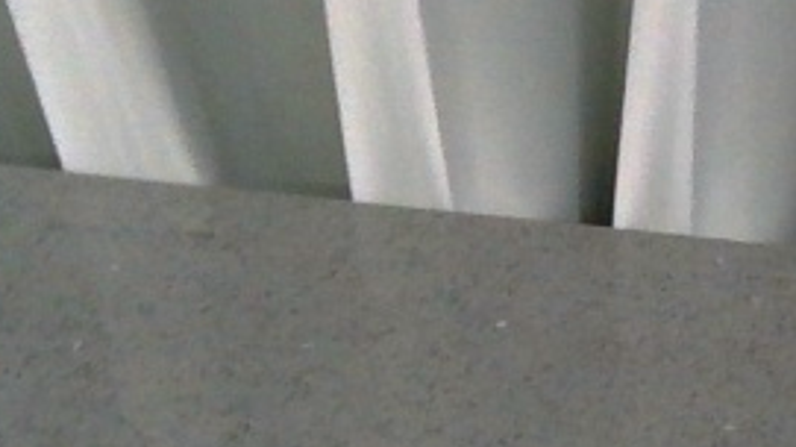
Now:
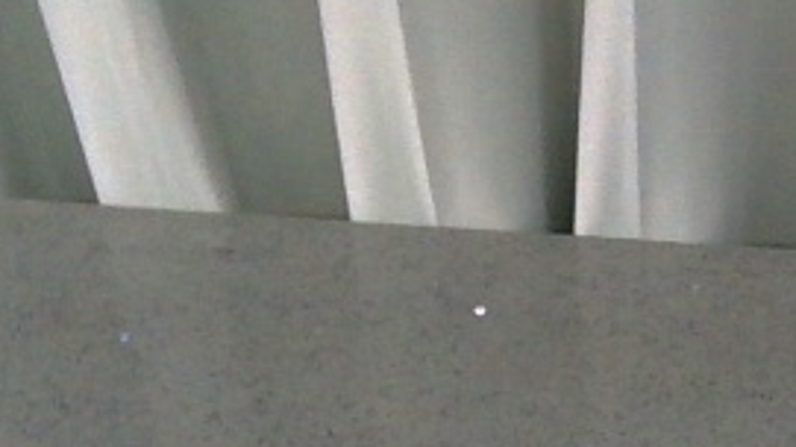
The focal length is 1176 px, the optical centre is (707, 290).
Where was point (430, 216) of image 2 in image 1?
[445, 198]
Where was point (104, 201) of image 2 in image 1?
[66, 166]
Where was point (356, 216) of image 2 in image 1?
[359, 195]
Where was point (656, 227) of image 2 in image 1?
[710, 221]
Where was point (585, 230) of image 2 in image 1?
[627, 222]
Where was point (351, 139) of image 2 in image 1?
[353, 109]
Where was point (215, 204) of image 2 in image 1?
[195, 175]
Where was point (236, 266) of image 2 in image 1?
[215, 256]
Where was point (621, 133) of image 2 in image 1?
[674, 115]
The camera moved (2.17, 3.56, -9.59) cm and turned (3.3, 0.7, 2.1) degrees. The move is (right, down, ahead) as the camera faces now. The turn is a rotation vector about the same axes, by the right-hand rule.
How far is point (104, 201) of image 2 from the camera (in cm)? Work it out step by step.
Match in image 1: (66, 166)
Lens distortion: small
Corrected for the turn = (66, 166) rotated by (-3.3, -0.7, -2.1) degrees = (47, 257)
Disparity in x = 47 - 104 = -57 px
Pixels from centre = 47 - 707 = -660 px
Depth = (focal length * move right - pixels from centre * move ahead) / disparity = (1176 * 2.17 - (-660) * (-9.59)) / (-57) = (2551.92 - 6329.4) / (-57) = -3777.48 / (-57) = 66.3 cm
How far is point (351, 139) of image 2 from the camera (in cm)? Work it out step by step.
Match in image 1: (353, 109)
Lens distortion: small
Corrected for the turn = (353, 109) rotated by (-3.3, -0.7, -2.1) degrees = (335, 191)
Disparity in y = 191 - 139 = 52 px
Pixels from centre = 191 - 290 = -99 px
Depth = (focal length * move down - pixels from centre * move ahead) / disparity = (1176 * 3.56 - (-99) * (-9.59)) / 52 = (4186.56 - 949.41) / 52 = 3237.15 / 52 = 62.3 cm
